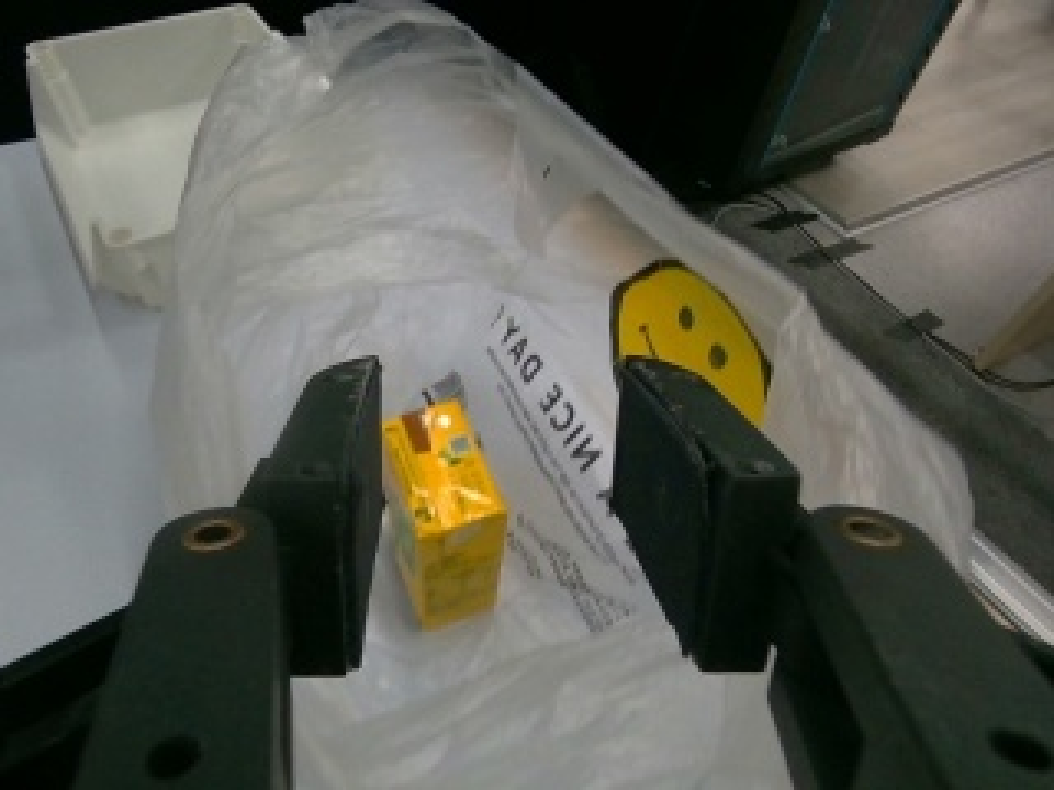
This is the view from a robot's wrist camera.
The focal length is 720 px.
**Any idea how wide the carton at (443, 521) is?**
~4.1cm.

**From the camera, how far is the carton at (443, 521)?**
~29.6cm.

